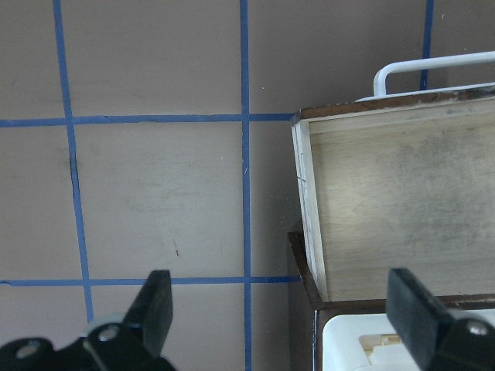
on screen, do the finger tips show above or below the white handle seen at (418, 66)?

The finger tips appear below the white handle seen at (418, 66) in the camera image.

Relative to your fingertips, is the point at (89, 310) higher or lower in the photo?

In the photo, the point at (89, 310) appears lower than the fingertips.

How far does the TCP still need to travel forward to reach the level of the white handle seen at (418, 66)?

Estimated 215 millimeters.

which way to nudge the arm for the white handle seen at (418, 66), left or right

The white handle seen at (418, 66)? right.

